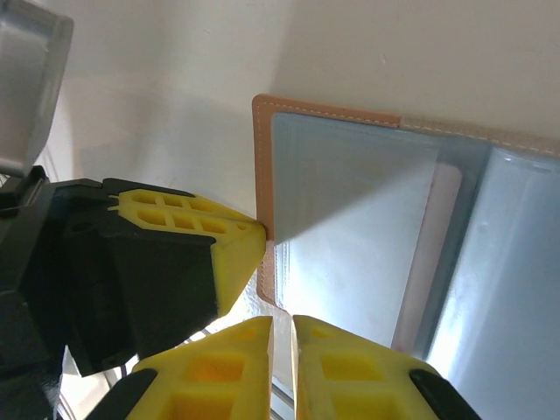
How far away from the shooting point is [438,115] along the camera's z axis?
0.098m

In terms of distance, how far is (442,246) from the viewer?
0.103 m

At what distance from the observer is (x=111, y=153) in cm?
24.9

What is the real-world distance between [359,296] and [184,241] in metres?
0.069

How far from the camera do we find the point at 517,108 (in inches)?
3.37

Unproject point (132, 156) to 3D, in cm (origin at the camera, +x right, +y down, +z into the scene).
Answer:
(-9.7, -3.6, 22.9)

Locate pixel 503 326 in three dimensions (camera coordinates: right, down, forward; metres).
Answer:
(0.065, 0.034, 0.099)

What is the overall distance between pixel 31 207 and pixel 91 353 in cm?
5.5

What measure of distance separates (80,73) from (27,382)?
21.3 centimetres

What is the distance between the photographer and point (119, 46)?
0.624ft

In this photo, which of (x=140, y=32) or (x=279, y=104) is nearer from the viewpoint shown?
(x=279, y=104)

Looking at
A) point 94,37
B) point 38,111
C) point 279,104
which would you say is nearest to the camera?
point 38,111

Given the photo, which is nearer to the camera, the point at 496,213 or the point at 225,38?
the point at 496,213

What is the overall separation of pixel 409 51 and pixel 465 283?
7.0 cm

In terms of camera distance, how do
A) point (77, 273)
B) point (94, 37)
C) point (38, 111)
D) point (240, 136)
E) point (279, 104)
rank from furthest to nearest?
1. point (94, 37)
2. point (240, 136)
3. point (279, 104)
4. point (77, 273)
5. point (38, 111)

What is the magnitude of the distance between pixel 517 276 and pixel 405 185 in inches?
1.50

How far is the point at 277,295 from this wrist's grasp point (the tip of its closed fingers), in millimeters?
80

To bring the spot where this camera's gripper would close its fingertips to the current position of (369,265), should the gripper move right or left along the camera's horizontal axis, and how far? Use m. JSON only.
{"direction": "right", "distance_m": 0.031}

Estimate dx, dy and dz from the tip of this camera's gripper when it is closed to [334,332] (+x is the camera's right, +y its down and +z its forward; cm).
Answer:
(1.2, -0.5, -1.5)

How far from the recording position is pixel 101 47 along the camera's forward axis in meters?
0.204

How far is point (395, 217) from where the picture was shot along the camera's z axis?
109 millimetres

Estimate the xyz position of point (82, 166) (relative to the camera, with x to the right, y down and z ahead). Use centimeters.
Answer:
(-17.0, -3.8, 29.7)

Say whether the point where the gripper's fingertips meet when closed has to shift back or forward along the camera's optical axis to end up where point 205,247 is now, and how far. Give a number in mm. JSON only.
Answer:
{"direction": "forward", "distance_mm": 26}

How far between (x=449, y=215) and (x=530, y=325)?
3.7cm

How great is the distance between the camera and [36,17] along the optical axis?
0.079 metres

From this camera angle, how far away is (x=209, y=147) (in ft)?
0.562

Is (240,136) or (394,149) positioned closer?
(394,149)
